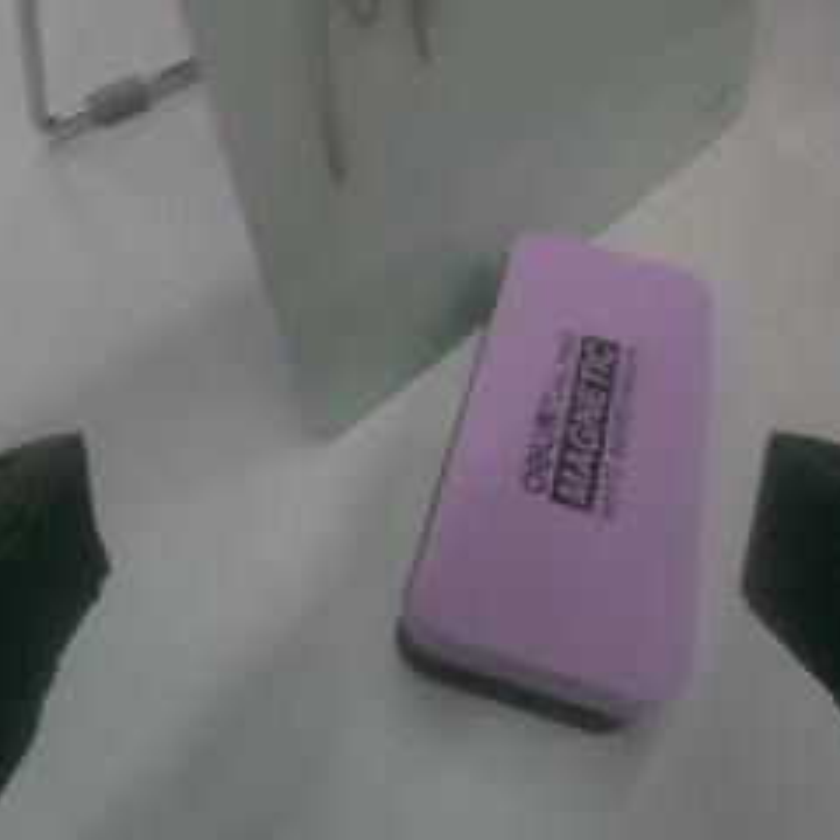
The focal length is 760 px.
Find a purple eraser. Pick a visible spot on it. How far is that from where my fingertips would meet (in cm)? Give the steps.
Where the fingertips would meet: at (412, 463), depth: about 11.2 cm
Purple eraser: at (547, 621), depth: about 13.1 cm
Ahead = object depth - fingertip depth = 13.1 - 11.2 = 1.9 cm
Right of the fingertips: about 2.5 cm
Down from the fingertips: about 2.8 cm
Straight-line distance = sqrt(ahead^2 + right^2 + down^2) = sqrt(1.9^2 + 2.5^2 + 2.8^2) = 4.2 cm
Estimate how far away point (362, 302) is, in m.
0.172
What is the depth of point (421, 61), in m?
0.158
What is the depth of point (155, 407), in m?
0.183
